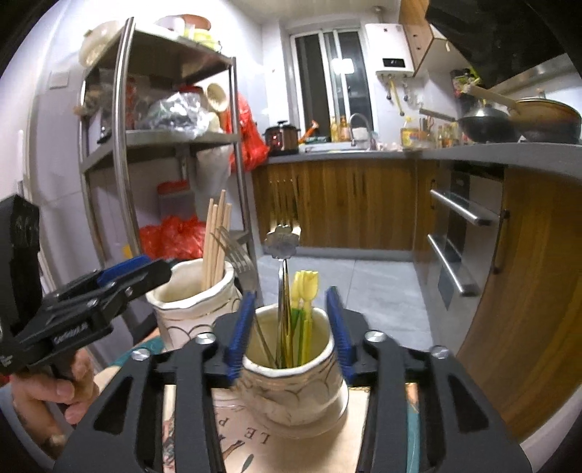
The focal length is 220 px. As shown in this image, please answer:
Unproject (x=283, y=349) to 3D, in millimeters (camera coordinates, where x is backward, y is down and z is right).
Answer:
(-169, 89, -7)

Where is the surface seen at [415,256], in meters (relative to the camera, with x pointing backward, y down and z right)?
(-1.376, 0.106, 0.852)

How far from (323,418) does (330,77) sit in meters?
2.43

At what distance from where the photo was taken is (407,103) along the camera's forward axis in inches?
58.82

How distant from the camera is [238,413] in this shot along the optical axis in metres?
0.18

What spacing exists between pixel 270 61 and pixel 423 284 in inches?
88.50

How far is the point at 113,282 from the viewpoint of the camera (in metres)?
0.11

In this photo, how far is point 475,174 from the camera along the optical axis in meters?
0.46

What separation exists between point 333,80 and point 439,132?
1.16 metres

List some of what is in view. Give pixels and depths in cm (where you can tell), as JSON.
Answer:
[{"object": "fork jar", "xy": [291, 378], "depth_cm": 12.1}, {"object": "chopstick jar", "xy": [188, 305], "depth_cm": 13.9}, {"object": "woks", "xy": [517, 120]}, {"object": "counter", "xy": [473, 153], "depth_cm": 40.4}, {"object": "window", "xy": [328, 80]}, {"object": "metal rack", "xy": [123, 145], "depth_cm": 38.7}]

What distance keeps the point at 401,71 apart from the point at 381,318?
1889 mm

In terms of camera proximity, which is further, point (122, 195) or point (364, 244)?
point (364, 244)

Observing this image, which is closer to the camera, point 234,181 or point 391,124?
point 234,181

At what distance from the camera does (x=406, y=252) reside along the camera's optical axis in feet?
4.82

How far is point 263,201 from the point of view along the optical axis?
1.71m

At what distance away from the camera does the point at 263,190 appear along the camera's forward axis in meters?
1.68

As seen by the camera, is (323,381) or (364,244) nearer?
(323,381)

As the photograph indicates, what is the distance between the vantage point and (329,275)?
147.0 cm
